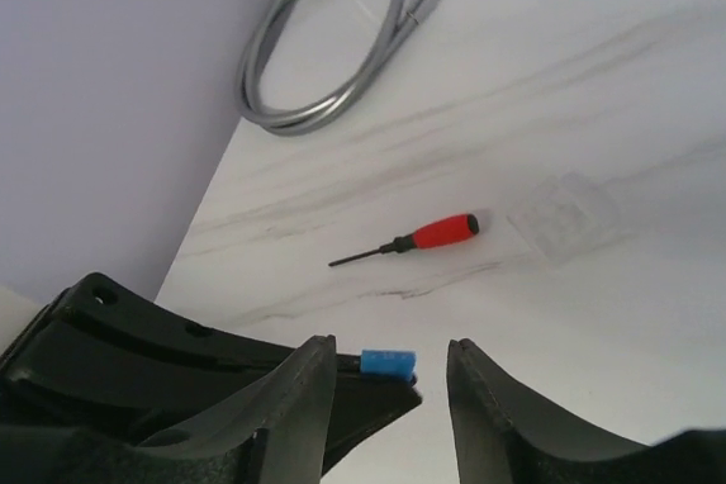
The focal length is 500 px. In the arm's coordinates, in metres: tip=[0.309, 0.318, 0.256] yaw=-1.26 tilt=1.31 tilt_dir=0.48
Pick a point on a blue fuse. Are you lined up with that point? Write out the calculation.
Blue fuse: at (398, 364)
Going straight down, the gripper lands at: (582, 428)
Offset right in the image: about -0.013 m
Offset up in the image: about 0.003 m
Image right, in the arm's axes = (cos(yaw), sin(yaw)) = (cos(-1.26), sin(-1.26)) = (0.306, -0.952)
Image up, in the arm's axes = (-sin(yaw), cos(yaw)) = (0.952, 0.306)
Move = offset right * image right + offset up * image up = -0.013 * (0.306, -0.952) + 0.003 * (0.952, 0.306) = (-0.001, 0.013) m
Goal = tip + move = (0.309, 0.318) + (-0.001, 0.013) = (0.308, 0.331) m
Distance to move = sqrt((-0.001)^2 + 0.013^2) = 0.013 m
Lined up (within 0.02 m)? 0.013 < 0.02, so yes
